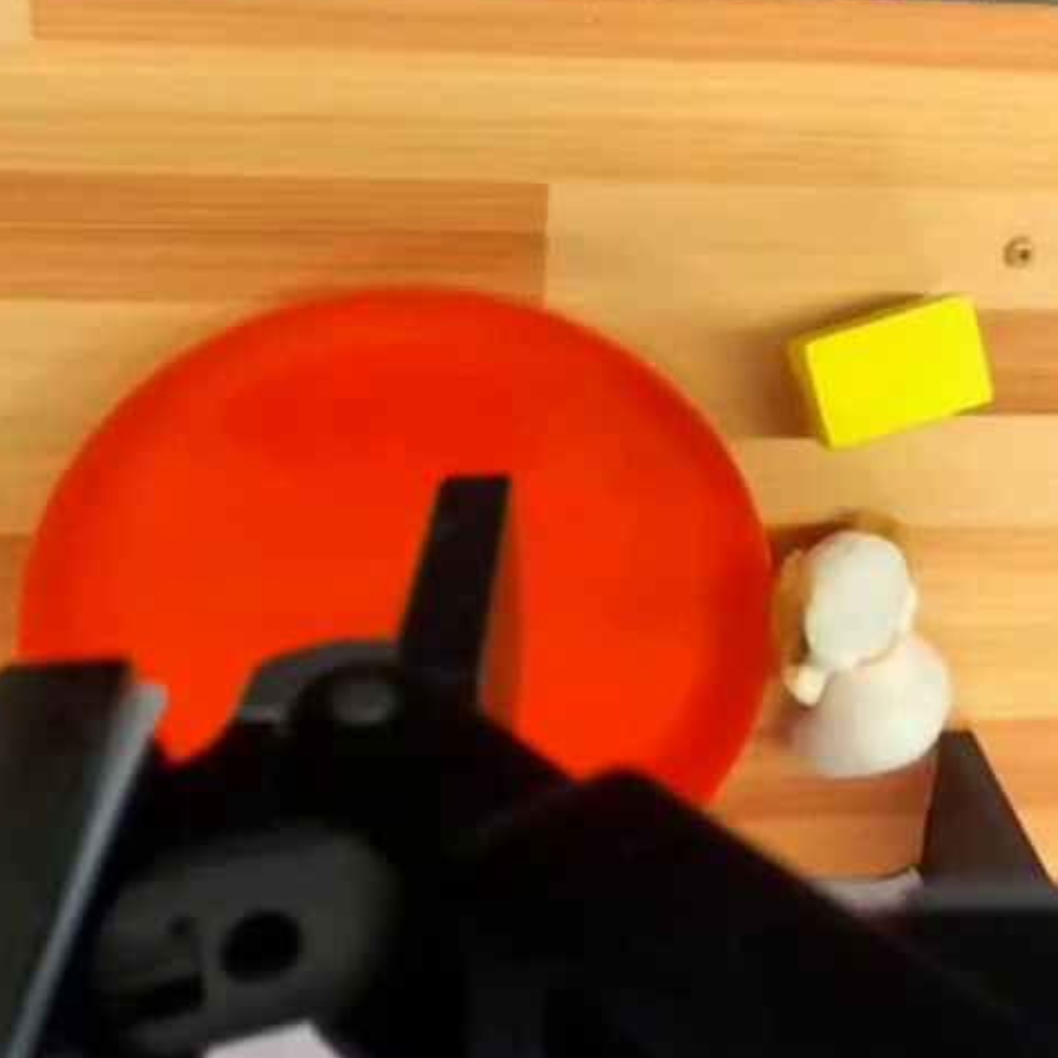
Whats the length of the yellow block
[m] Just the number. 0.048
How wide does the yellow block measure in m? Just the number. 0.032
